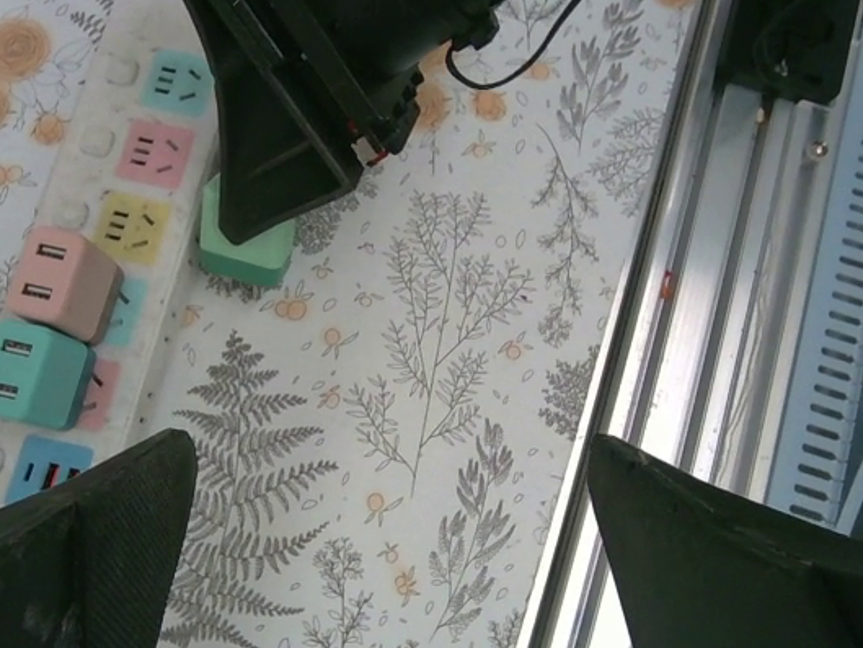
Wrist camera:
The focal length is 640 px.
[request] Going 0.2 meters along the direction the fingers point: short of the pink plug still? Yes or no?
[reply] no
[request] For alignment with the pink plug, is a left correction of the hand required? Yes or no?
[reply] yes
